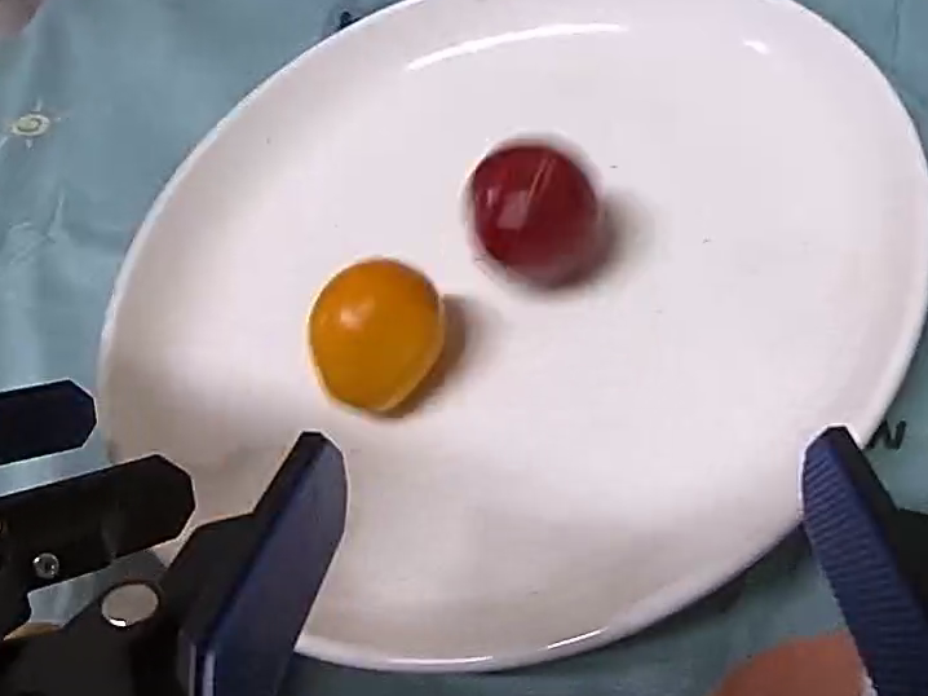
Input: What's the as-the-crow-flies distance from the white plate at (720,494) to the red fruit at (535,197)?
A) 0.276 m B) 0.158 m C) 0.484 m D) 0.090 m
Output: D) 0.090 m
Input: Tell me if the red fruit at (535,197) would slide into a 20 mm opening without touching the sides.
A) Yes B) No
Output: B) No
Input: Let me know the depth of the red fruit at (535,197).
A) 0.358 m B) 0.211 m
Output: B) 0.211 m
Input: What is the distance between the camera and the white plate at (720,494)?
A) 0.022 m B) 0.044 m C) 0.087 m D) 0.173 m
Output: D) 0.173 m
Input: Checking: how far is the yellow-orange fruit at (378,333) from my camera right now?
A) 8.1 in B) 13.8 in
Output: A) 8.1 in
